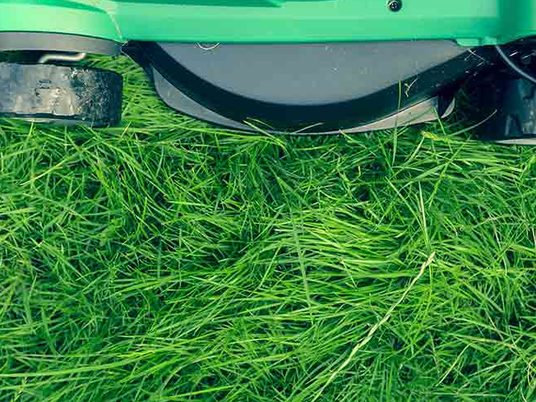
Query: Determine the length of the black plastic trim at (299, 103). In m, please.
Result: ~0.298 m.
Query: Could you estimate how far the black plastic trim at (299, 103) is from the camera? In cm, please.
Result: ~78.5 cm.
